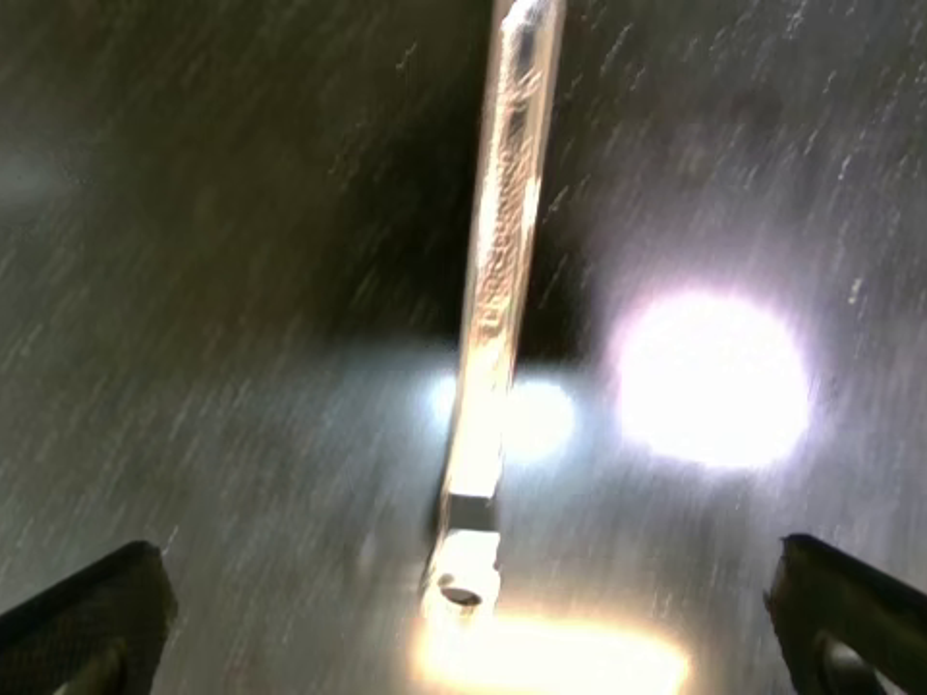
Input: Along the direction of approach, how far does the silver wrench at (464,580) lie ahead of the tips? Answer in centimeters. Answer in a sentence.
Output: The fingertips would draw level with the silver wrench at (464,580) after a forward move of 4.1 centimeters.
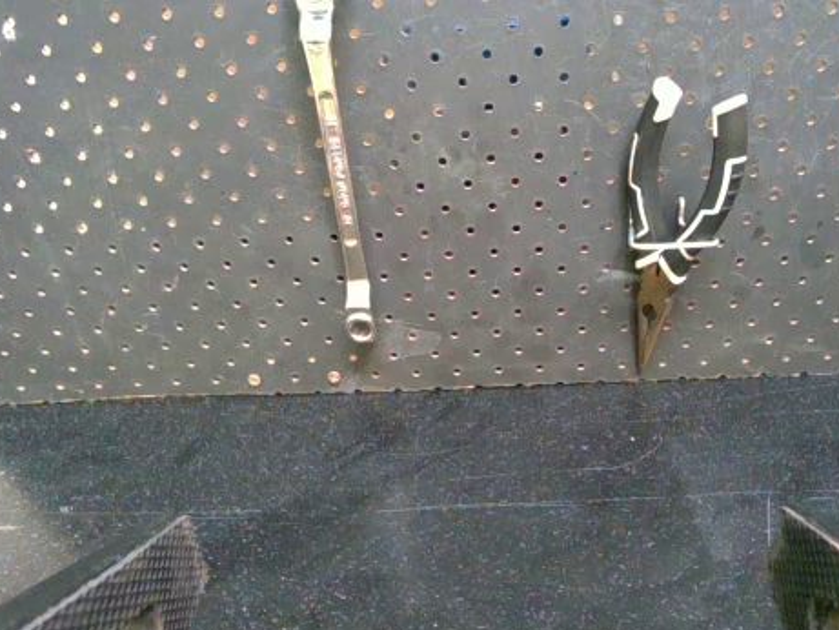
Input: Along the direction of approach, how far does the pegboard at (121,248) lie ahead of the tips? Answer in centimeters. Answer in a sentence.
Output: The fingertips would draw level with the pegboard at (121,248) after a forward move of 24.0 centimeters.
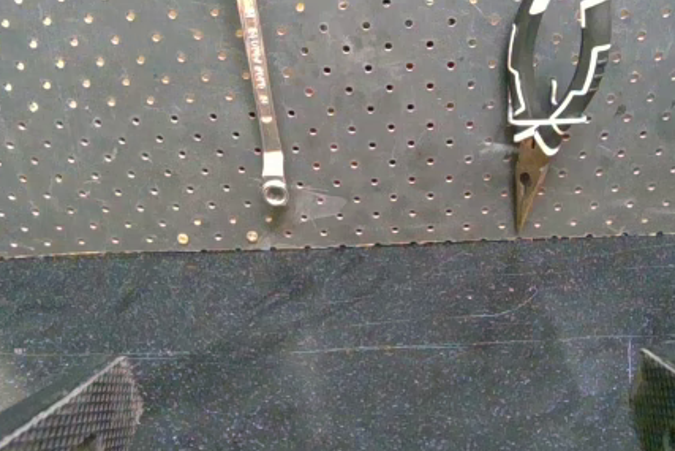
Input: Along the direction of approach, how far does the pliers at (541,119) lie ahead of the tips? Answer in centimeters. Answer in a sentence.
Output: The fingertips would draw level with the pliers at (541,119) after a forward move of 24.4 centimeters.
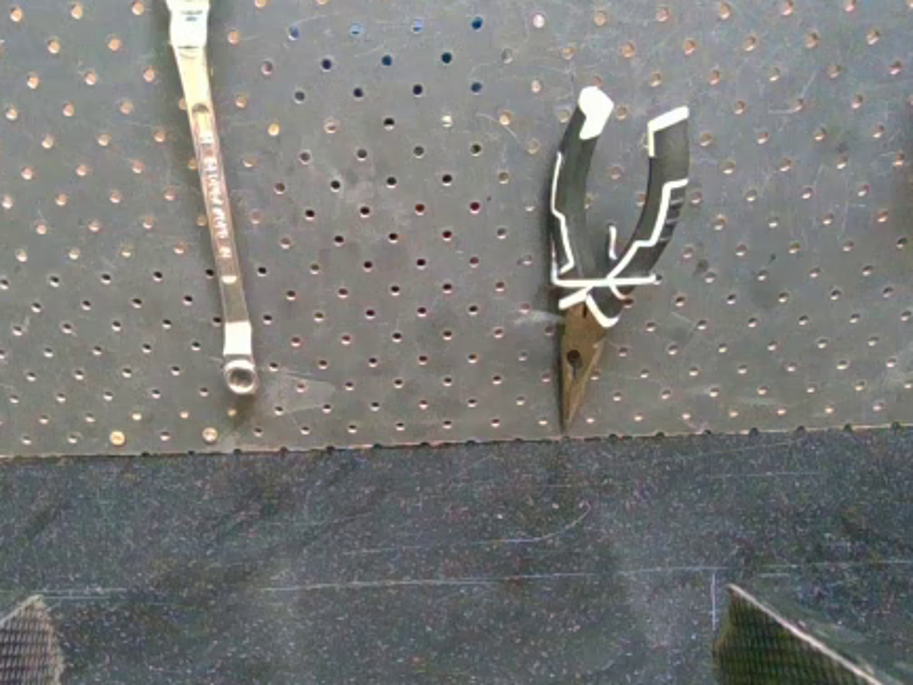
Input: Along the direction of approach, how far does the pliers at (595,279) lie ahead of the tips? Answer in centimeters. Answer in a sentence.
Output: The fingertips would draw level with the pliers at (595,279) after a forward move of 23.4 centimeters.
